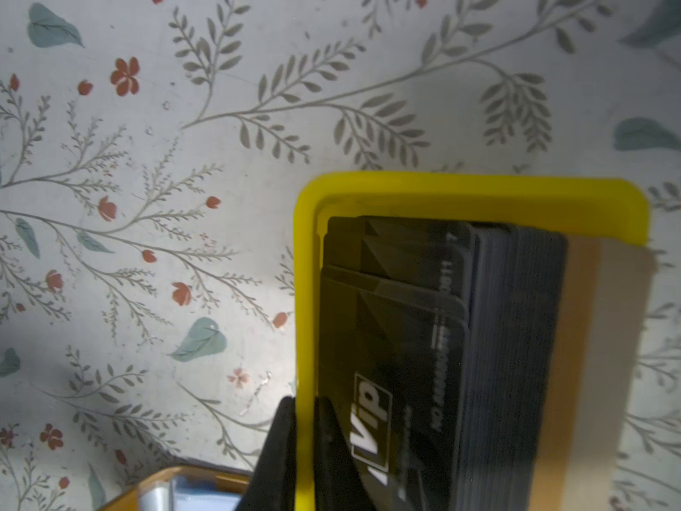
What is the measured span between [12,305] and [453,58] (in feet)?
0.839

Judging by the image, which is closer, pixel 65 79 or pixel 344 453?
pixel 344 453

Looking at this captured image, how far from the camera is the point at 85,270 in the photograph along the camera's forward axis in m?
0.139

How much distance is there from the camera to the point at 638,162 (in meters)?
0.119

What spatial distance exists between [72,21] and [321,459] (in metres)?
0.200

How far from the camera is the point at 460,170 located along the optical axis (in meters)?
0.122

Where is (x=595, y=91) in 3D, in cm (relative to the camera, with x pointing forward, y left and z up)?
(11.5, -9.2, 5.6)

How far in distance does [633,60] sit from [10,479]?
38.0cm

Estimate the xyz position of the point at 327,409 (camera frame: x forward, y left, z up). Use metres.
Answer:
(0.086, 0.004, -0.043)

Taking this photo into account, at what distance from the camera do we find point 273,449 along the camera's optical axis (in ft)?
0.228

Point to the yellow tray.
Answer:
[464,187]

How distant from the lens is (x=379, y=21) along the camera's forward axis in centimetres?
11.5

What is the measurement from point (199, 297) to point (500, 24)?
0.546ft

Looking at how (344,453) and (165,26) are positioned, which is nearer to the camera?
(344,453)

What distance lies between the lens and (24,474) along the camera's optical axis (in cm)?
16.3

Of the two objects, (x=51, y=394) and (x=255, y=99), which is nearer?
(x=255, y=99)

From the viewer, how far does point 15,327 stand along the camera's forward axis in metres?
0.147

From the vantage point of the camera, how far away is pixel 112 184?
5.14 inches
